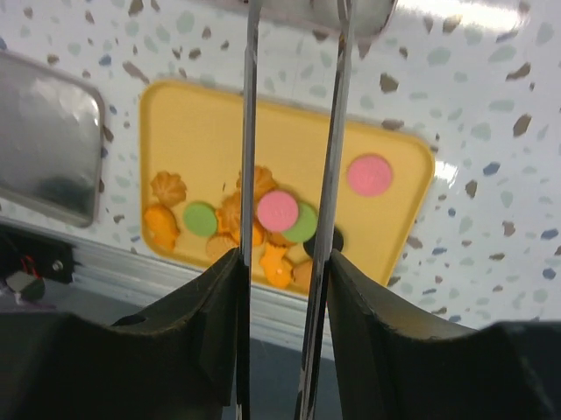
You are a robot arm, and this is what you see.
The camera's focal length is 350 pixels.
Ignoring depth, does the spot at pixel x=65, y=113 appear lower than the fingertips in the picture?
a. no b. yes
a

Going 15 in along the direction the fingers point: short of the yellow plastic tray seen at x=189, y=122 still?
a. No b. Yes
a

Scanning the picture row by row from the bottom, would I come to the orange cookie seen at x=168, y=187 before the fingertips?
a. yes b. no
b

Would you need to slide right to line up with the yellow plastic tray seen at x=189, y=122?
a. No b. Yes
a

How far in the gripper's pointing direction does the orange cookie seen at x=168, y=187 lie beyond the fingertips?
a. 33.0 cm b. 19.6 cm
b

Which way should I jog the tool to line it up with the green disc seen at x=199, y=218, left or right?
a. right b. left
b

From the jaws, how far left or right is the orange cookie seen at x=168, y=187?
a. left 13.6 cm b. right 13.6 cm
a

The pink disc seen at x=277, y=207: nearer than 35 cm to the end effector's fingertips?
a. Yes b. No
a

